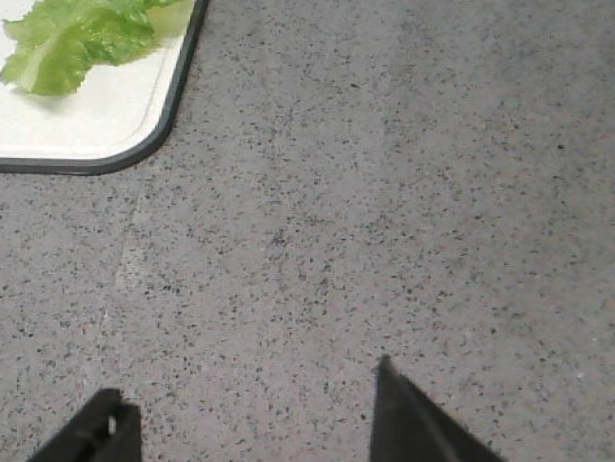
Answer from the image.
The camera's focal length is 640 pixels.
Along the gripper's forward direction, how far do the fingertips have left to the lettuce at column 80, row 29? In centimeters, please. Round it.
37 cm.
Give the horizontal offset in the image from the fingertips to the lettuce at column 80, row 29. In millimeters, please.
Left by 115 mm.
